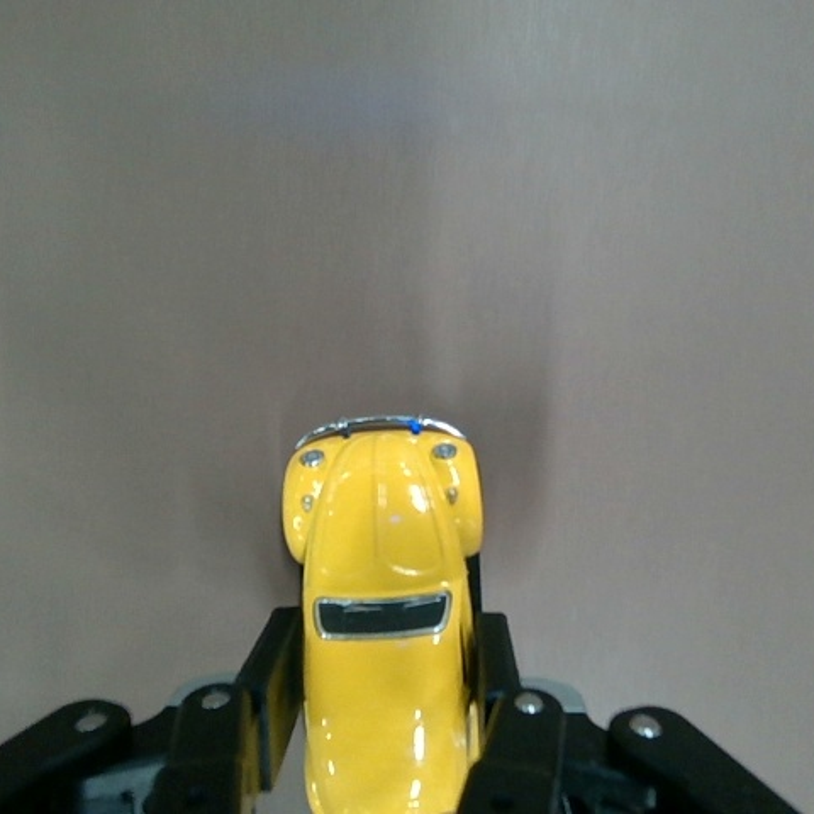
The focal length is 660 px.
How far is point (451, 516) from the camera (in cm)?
14.3
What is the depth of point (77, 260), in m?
0.162
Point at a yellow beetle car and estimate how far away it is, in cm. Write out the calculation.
Position in the image: (382, 492)
Opposite edges: (304, 614), (472, 614)
Span in pixels = 472 - 304 = 168 px
True span ≈ 3.6 cm
Depth = focal length × true span / span in pixels = 660 × 3.6 / 168 = 14.1 cm
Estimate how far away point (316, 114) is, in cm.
16.1
